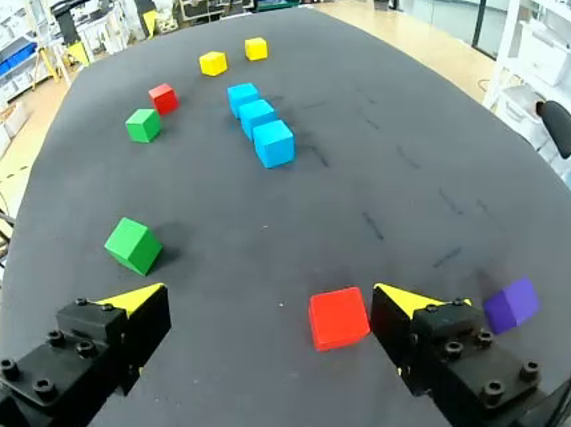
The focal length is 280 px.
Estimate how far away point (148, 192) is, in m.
0.258
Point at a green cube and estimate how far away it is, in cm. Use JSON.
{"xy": [131, 242], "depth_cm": 18.6}
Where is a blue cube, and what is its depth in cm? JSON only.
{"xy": [273, 139], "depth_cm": 25.1}
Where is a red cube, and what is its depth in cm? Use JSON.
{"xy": [338, 313], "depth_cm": 14.7}
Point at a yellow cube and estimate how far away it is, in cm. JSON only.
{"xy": [213, 63], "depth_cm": 40.0}
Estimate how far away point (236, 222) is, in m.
0.230
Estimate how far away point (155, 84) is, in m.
0.421
